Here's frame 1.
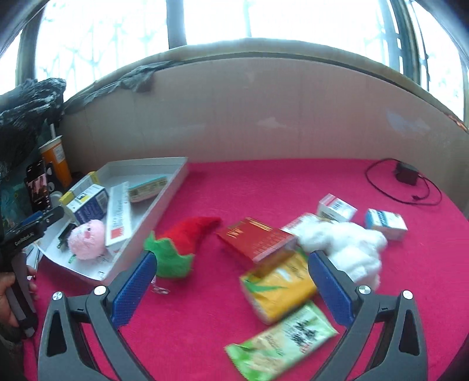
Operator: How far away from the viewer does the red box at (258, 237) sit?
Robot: The camera is separated from the red box at (258, 237) by 181mm.
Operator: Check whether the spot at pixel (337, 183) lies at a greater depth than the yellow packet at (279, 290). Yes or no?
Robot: yes
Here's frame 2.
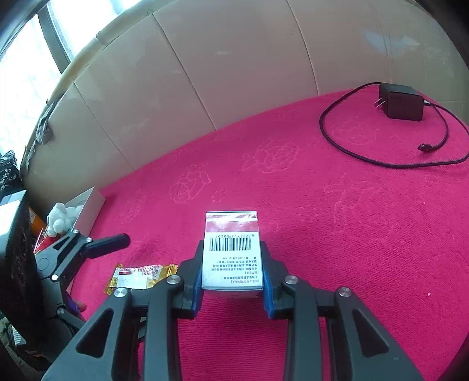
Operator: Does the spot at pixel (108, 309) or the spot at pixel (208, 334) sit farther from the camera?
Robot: Of the spot at pixel (108, 309) and the spot at pixel (208, 334), the more remote from the camera is the spot at pixel (208, 334).
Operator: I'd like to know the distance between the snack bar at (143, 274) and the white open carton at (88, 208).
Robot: The actual distance between the snack bar at (143, 274) and the white open carton at (88, 208) is close to 251mm.
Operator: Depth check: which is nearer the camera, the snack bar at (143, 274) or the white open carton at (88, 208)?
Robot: Out of the snack bar at (143, 274) and the white open carton at (88, 208), closest to the camera is the snack bar.
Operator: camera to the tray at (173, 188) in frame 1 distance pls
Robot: The distance from the camera to the tray at (173, 188) in frame 1 comes out to 307mm.
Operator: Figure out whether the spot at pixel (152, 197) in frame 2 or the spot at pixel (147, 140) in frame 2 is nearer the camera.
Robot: The nearer to the camera, of the spot at pixel (147, 140) in frame 2 and the spot at pixel (152, 197) in frame 2, is the spot at pixel (152, 197) in frame 2.
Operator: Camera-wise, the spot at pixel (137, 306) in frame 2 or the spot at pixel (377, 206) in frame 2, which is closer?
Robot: Measured from the camera, the closer of the spot at pixel (137, 306) in frame 2 and the spot at pixel (377, 206) in frame 2 is the spot at pixel (137, 306) in frame 2.
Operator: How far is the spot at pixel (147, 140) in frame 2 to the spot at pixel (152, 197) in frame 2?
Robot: Taking depth into account, the spot at pixel (147, 140) in frame 2 and the spot at pixel (152, 197) in frame 2 are 133mm apart.
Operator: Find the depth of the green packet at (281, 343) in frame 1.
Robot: The green packet at (281, 343) in frame 1 is at a depth of 111mm.
